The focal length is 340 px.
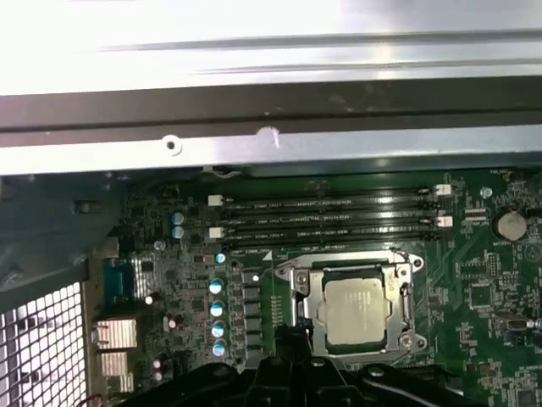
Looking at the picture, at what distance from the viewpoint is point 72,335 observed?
0.179 m

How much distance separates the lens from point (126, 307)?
21.7cm

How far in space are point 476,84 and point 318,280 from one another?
164mm

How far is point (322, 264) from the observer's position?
0.753ft

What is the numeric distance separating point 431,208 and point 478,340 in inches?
4.05

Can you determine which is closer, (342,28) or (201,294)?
(201,294)

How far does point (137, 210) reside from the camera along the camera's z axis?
228mm

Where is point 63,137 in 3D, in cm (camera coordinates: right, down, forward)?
(-4.8, -1.7, 7.8)

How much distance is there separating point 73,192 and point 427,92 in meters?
0.132

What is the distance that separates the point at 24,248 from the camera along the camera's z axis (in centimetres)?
11.1

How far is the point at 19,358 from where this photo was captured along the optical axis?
0.459 feet

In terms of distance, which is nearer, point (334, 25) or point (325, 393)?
point (325, 393)

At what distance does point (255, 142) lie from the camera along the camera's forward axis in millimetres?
80

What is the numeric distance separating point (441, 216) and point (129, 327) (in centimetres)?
20.7

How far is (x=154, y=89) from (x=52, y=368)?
0.511 ft

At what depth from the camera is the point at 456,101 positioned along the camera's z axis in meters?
0.080

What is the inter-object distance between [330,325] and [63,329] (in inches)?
6.20

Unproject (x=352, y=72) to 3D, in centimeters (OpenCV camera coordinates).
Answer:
(6.4, -10.4, 25.7)

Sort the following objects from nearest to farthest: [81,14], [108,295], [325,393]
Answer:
[325,393], [108,295], [81,14]

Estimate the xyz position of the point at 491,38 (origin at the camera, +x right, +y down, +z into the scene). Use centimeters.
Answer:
(17.3, -13.2, 25.8)

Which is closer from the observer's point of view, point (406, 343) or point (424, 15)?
point (406, 343)

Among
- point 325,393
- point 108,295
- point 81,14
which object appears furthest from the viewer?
point 81,14

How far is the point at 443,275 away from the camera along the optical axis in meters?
0.235
